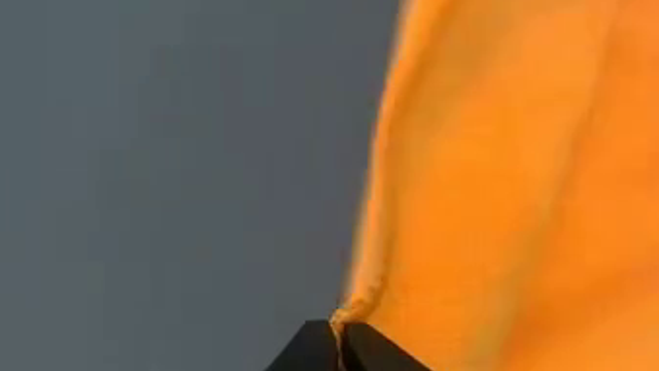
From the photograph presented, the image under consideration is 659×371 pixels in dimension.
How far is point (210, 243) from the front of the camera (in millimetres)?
251

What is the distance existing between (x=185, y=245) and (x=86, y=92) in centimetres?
8.4

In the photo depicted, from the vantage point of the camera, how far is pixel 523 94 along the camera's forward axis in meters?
0.215

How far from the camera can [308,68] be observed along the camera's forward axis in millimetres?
263

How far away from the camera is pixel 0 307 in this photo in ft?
0.840

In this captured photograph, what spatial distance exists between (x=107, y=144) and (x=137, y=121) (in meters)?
0.016

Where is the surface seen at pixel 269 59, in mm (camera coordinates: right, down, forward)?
(-26, -52, 266)

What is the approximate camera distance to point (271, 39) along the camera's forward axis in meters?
0.268

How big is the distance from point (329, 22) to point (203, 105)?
62 millimetres

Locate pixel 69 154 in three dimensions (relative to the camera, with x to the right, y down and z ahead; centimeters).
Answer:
(-11.4, -1.4, 26.8)

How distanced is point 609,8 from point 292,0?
4.72 inches

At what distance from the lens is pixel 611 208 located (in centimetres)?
20.9

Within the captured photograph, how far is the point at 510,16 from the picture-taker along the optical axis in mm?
220

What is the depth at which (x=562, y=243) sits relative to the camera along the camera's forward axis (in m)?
0.206

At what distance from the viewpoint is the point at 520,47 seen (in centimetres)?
21.8

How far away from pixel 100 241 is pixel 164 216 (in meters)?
0.030

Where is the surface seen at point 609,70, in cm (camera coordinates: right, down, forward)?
(9.2, -3.7, 21.9)

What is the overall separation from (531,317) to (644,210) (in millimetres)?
51
